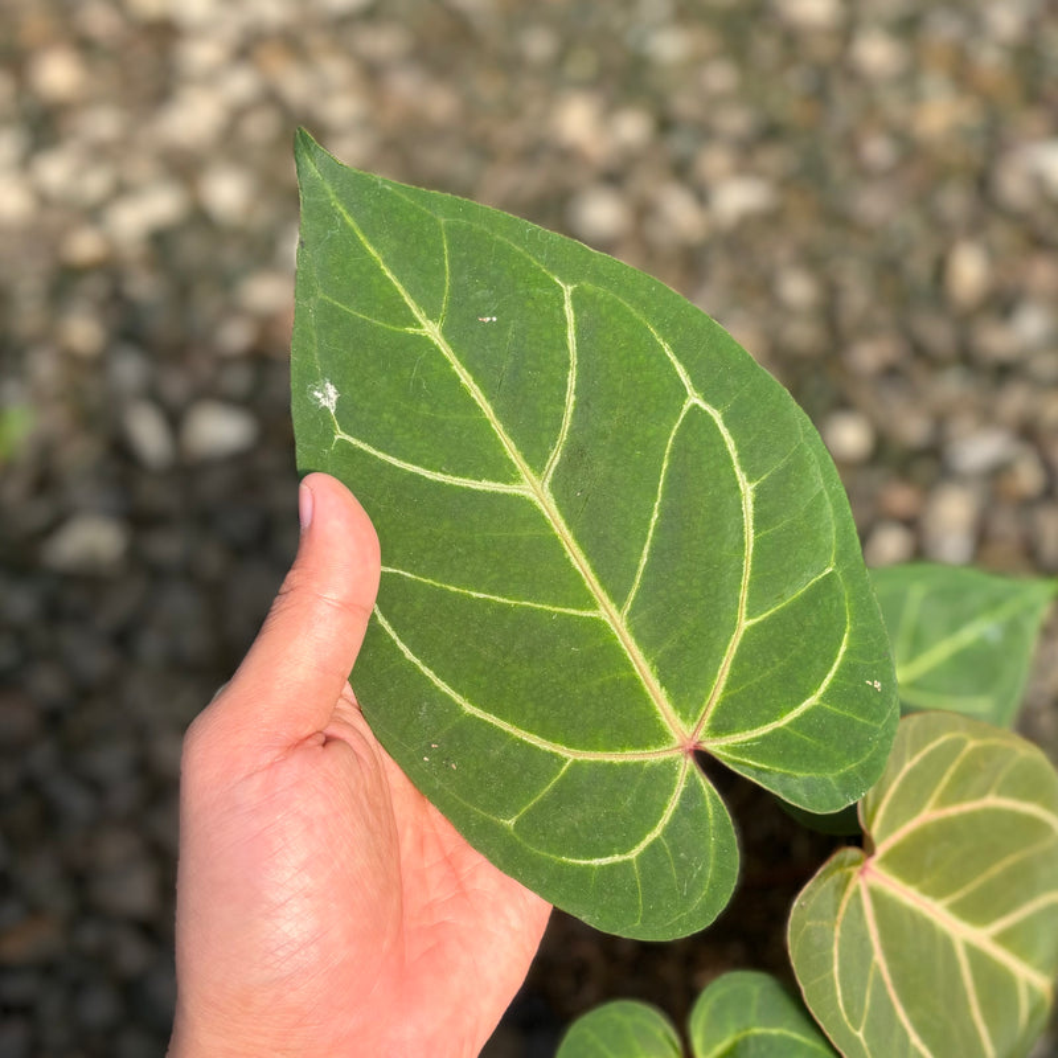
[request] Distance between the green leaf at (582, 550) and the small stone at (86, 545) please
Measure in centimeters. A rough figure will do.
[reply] approx 28 cm
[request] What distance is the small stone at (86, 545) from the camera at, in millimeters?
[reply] About 629 mm from the camera.
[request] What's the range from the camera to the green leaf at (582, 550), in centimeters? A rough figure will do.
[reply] The green leaf at (582, 550) sits about 41 cm away.
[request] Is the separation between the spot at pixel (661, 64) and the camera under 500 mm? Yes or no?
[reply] no
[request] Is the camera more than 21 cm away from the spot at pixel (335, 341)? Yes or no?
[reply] yes
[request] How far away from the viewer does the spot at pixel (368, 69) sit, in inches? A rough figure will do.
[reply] Roughly 27 in from the viewpoint.
